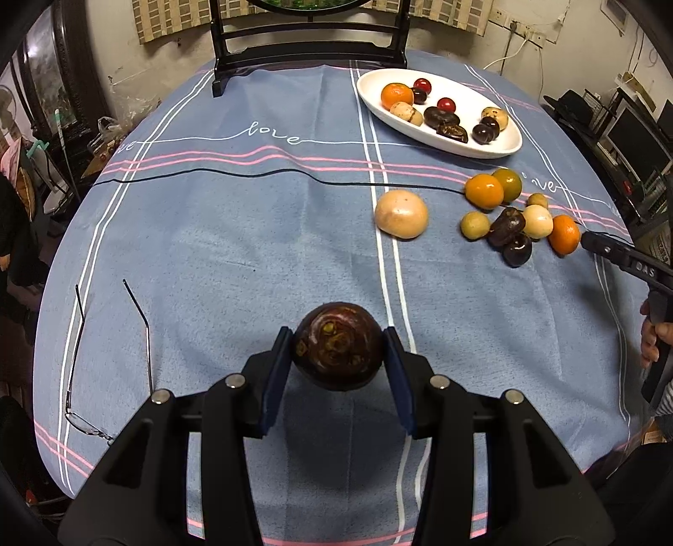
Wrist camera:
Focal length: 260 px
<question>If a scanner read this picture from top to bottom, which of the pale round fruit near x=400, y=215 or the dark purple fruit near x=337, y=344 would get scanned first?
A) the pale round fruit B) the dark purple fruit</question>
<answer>A</answer>
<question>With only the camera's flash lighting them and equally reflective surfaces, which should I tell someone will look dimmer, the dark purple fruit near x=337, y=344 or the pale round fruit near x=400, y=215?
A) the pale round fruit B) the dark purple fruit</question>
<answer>A</answer>
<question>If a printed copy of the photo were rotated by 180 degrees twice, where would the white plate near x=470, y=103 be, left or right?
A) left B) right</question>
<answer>B</answer>
